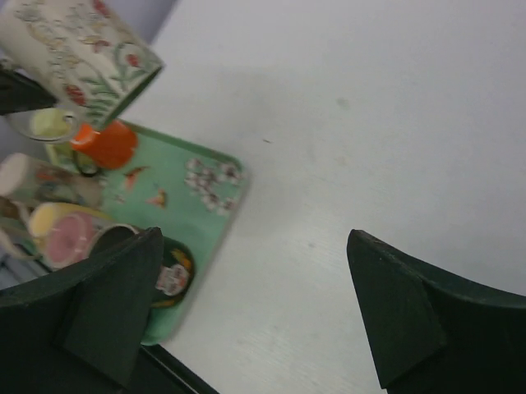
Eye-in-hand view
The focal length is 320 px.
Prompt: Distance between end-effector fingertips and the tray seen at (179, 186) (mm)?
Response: 420

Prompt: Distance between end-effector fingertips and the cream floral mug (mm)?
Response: 260

